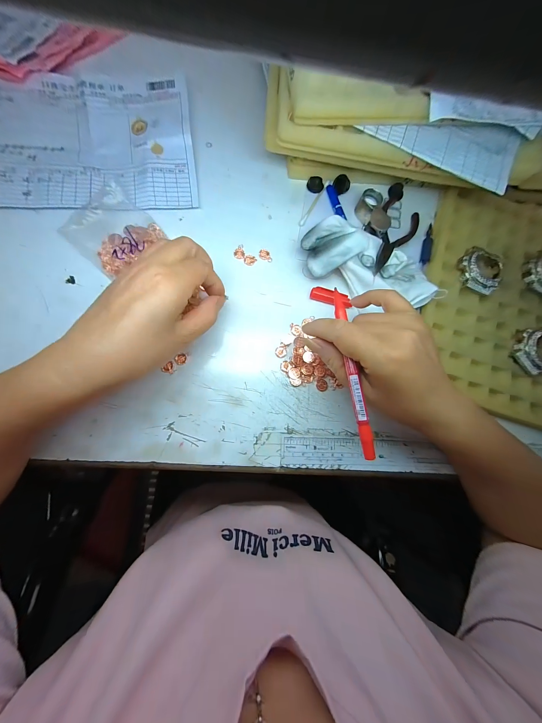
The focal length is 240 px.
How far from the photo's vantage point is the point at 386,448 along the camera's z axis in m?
0.250

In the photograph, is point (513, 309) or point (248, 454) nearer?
point (248, 454)

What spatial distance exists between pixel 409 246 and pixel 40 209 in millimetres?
394

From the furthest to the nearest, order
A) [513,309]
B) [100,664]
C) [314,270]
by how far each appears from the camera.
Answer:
[513,309]
[314,270]
[100,664]

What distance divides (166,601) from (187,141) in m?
0.406

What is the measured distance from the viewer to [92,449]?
8.49 inches

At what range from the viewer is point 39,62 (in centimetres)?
24.4

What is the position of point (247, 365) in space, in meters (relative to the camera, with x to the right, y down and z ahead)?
(-0.024, 0.004, 0.245)

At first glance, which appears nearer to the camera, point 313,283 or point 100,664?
point 100,664

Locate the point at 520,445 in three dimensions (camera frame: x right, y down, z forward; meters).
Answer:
(0.223, 0.075, 0.219)

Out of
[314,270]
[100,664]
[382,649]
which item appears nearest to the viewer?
[100,664]

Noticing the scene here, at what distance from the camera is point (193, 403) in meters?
0.233

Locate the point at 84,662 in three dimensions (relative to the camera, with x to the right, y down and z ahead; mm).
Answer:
(-106, 171, 139)

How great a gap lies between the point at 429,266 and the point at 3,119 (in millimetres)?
469

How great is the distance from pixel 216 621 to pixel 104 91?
0.493 m

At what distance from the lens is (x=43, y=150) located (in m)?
0.245

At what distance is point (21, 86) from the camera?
24.5cm

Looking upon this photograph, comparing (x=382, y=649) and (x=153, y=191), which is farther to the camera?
(x=153, y=191)

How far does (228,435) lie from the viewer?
23.3cm

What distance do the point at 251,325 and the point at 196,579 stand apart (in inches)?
8.43

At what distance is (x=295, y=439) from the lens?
0.790 ft

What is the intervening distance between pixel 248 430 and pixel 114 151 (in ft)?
1.061

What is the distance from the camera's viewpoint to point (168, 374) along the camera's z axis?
0.764 ft
